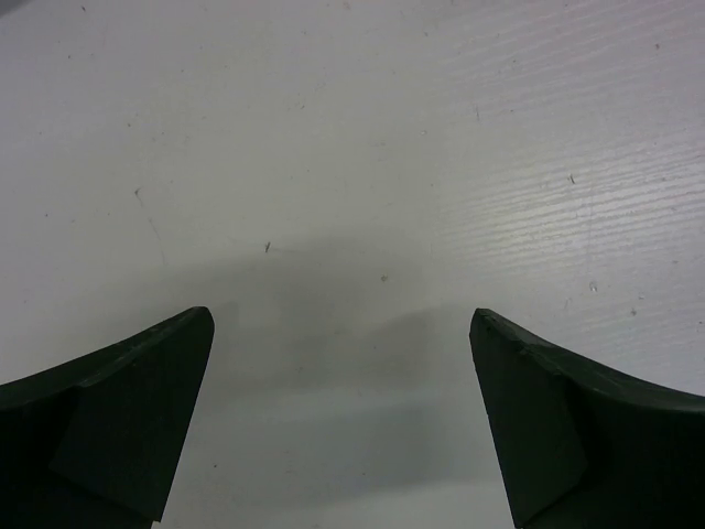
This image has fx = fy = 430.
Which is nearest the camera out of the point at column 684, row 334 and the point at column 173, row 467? The point at column 173, row 467.
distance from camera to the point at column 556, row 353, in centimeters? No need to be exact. 10 cm.
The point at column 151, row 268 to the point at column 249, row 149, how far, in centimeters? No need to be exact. 7 cm.
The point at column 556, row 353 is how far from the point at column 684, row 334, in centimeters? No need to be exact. 11 cm.
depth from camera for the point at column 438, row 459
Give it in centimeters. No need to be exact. 18 cm.
